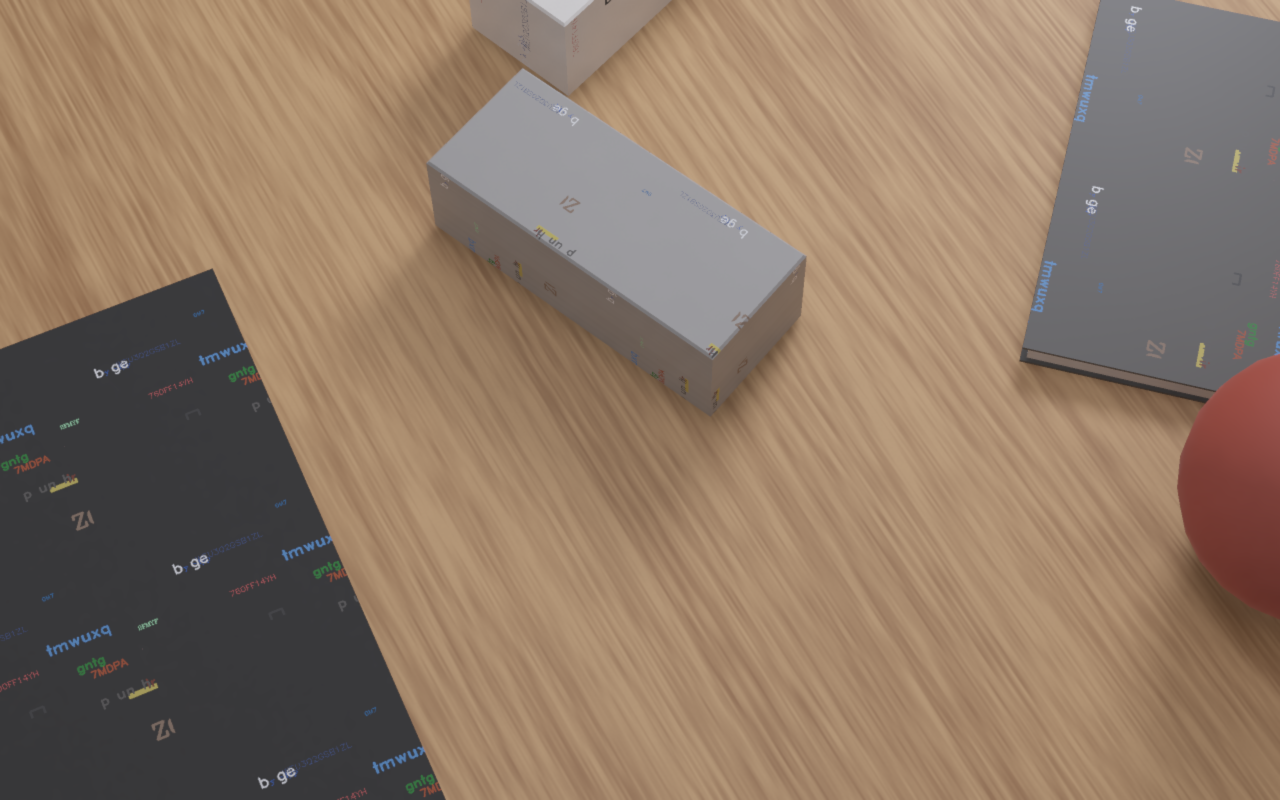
what depth is the box near x=617, y=240 at
Give it in meters. Round it. Digits only.
0.75
Work out how far the box near x=617, y=240 is from point x=414, y=77. Give it in meters. Round it. Digits only.
0.12
What's the depth to point x=414, y=77 in meters? Round it. Digits only.
0.83
Point x=1249, y=242 is how far from the camera in meters? Round it. Digits only.
0.78
What is the depth value of point x=1178, y=188 in meters? Round it. Digits only.
0.79
Estimate the camera's range to point x=647, y=243. Give it in meters. Round it. Digits only.
0.75
What is the true 3D distance from point x=221, y=584 to point x=647, y=243 in meters? Round it. Digits only.
0.17
What is the direct line distance between point x=921, y=476 and point x=1178, y=188 in meters? Round it. Digits only.
0.13
